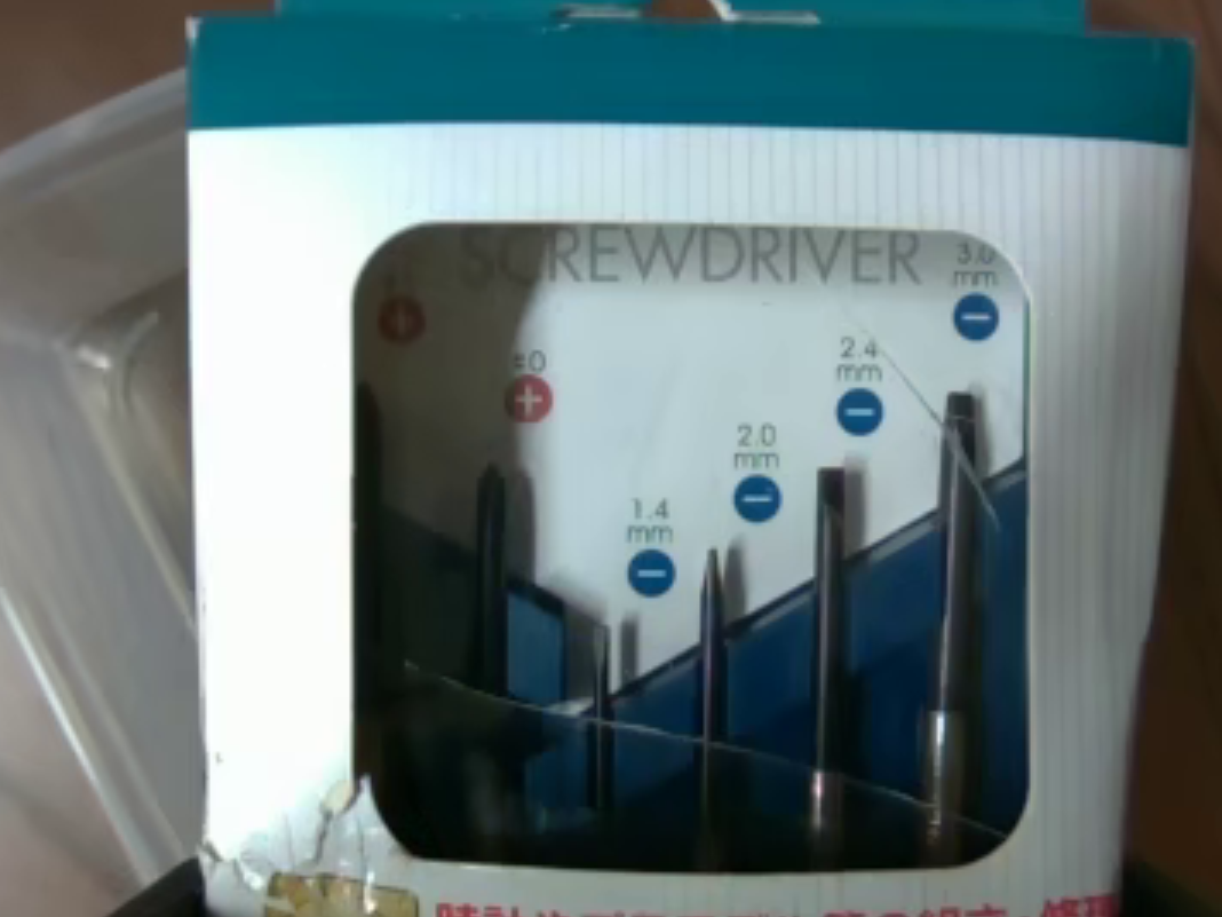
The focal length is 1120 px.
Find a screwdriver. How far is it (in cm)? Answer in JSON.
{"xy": [945, 722], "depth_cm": 8.4}
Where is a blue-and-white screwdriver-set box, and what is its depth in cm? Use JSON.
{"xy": [688, 214], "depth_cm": 8.2}
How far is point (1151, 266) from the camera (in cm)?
8.1
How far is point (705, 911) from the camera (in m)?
0.081
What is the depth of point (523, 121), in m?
0.081
